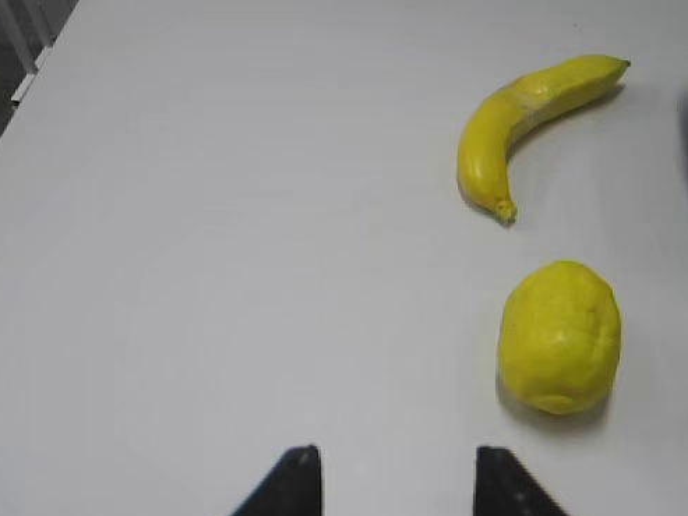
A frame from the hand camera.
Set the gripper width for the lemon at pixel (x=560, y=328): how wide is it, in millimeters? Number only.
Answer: 57
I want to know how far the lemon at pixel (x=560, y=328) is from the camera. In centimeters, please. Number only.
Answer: 32.5
